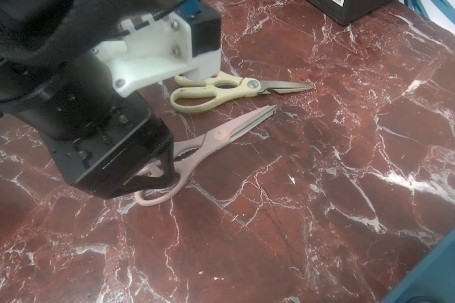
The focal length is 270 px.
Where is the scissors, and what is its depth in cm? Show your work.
Location: (223, 86)
Opposite edges: (171, 95), (305, 83)
Size in pixels = √((305 − 171)² + (95 − 83)²) = 135 px
Actual size ≈ 18.5 cm
Depth = focal length × actual size / size in pixels = 270 × 18.5 / 135 = 37.0 cm
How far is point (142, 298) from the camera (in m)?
0.244
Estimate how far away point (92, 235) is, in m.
0.269
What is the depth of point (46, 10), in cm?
9.3
